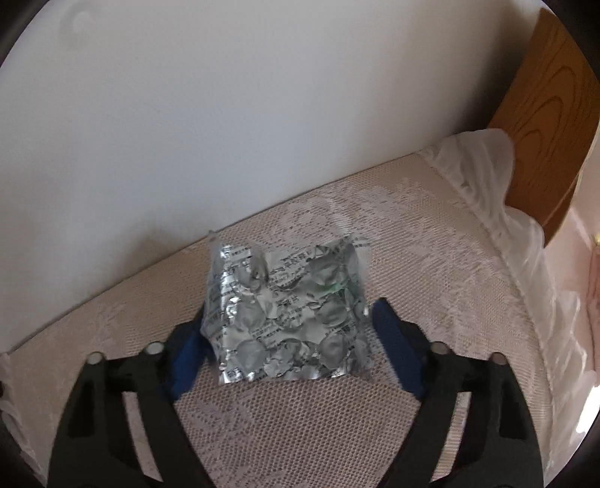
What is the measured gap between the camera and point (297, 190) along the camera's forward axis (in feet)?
0.419

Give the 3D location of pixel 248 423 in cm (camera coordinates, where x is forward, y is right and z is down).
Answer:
(8.5, -2.3, 8.6)

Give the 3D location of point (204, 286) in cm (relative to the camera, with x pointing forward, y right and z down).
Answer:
(11.6, -4.9, 2.2)

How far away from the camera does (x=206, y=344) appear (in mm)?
90

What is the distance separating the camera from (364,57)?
0.219 feet

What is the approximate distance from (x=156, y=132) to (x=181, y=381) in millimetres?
86

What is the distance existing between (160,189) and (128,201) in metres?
0.015

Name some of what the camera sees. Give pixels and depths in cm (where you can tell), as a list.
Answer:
- crumpled silver foil blister pack (289, 312): 10.0 cm
- plain white wall (225, 113): 6.9 cm
- lace-covered bench (300, 432)

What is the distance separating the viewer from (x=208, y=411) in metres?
0.087

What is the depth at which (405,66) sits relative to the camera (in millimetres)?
74

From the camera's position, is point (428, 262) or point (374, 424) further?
point (428, 262)

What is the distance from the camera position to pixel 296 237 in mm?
126

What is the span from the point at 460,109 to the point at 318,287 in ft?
0.520

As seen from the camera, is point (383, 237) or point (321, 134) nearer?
point (321, 134)

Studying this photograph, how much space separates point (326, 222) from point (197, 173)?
74 millimetres

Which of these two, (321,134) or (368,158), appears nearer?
(321,134)

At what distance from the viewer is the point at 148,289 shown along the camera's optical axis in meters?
0.115

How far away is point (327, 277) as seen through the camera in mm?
105
